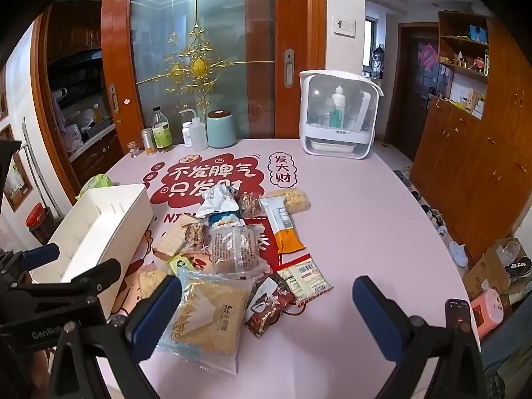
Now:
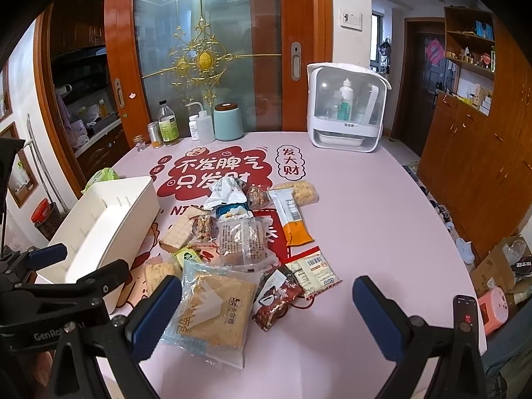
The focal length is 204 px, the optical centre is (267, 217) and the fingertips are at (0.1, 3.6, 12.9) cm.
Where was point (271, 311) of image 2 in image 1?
[263, 318]
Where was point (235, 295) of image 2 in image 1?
[227, 302]
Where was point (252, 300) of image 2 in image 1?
[244, 307]
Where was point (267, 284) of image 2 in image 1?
[258, 291]
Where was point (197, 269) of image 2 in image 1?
[190, 277]
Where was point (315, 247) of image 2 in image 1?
[306, 255]
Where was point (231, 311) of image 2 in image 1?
[224, 318]
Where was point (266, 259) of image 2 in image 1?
[257, 267]
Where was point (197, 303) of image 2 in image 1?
[190, 310]
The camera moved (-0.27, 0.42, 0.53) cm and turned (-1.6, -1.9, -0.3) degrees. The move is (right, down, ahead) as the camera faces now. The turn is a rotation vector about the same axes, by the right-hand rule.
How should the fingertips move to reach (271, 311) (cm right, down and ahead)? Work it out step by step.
Match in image 1: (263, 318)
Lens distortion: small
Corrected for the turn = (263, 318) rotated by (1.6, 1.9, 0.3) degrees = (269, 311)
Shift in x = 269 - 271 = -2 px, too small to triangulate
Depth ≈ 26.4 cm
Right of the camera ≈ 0.6 cm
Down from the camera ≈ 13.2 cm
Offset = (right, down, depth) - fingertips = (0.6, 13.2, 26.4) - (0.1, 3.6, 12.9) = (0.5, 9.6, 13.5) cm
Would the fingertips close on that exact spot? no
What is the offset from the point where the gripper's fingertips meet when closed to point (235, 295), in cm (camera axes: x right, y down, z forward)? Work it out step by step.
Match in image 1: (227, 302)
Lens distortion: small
Corrected for the turn = (227, 302) rotated by (1.6, 1.9, 0.3) degrees = (234, 295)
Shift in x = 234 - 235 = -1 px, too small to triangulate
Depth ≈ 27.1 cm
Right of the camera ≈ -4.5 cm
Down from the camera ≈ 11.0 cm
Offset = (right, down, depth) - fingertips = (-4.5, 11.0, 27.1) - (0.1, 3.6, 12.9) = (-4.6, 7.4, 14.2) cm
Would the fingertips close on that exact spot? no
